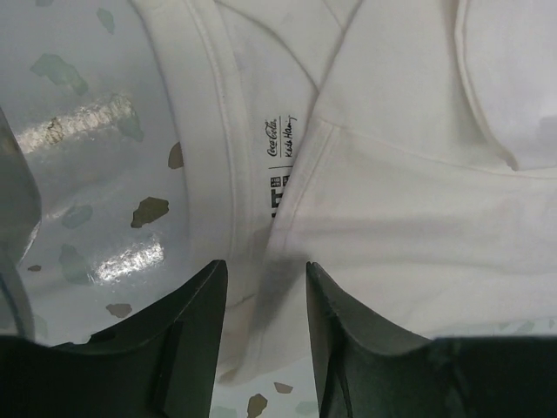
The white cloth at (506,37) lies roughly 15.9 centimeters from the fingertips.
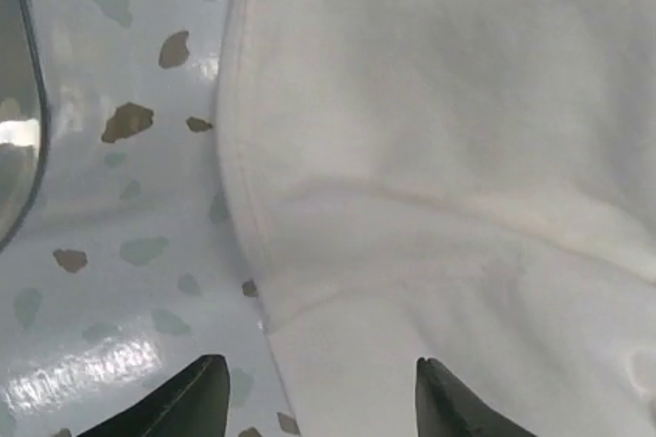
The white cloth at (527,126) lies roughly 14.3 centimeters from the fingertips.
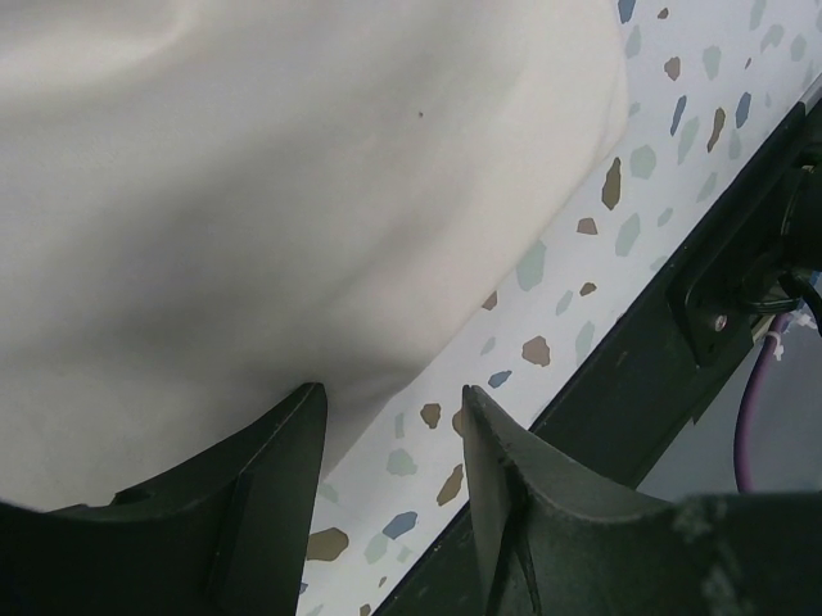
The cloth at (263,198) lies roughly 6.7 centimeters from the fingertips.
